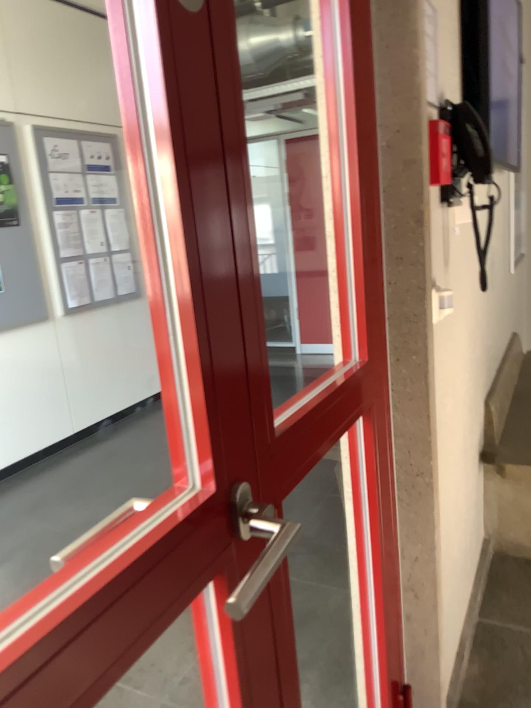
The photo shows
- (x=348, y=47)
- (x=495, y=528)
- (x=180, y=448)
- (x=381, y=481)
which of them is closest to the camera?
(x=180, y=448)

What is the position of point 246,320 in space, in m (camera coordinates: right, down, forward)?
(-0.02, -0.04, 0.68)

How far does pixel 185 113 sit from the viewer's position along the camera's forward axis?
58 centimetres

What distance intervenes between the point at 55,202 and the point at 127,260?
2.77 ft

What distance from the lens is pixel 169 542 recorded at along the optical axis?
57 centimetres

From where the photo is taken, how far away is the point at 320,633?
77.9 inches

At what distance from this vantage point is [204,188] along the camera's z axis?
2.01ft

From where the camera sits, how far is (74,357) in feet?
13.2

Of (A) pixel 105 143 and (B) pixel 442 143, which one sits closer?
(B) pixel 442 143

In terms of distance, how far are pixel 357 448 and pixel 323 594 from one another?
4.06ft

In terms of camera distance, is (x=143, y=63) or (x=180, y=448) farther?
(x=180, y=448)

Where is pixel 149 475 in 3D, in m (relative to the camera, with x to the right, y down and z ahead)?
(-0.69, 0.73, 3.47)

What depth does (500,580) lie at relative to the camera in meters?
2.17

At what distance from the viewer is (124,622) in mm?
504

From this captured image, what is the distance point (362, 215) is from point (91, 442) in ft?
11.2

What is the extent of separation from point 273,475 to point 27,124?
358cm

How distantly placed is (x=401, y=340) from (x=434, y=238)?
17.4 inches

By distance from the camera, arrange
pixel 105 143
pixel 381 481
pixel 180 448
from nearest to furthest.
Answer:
pixel 180 448
pixel 381 481
pixel 105 143

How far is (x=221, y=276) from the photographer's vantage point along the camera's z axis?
65 centimetres

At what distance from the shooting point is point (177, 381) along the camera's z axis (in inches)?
25.7

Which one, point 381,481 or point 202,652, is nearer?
point 202,652

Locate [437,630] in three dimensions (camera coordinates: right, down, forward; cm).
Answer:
(41, 68, 142)

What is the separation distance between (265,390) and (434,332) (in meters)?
0.89
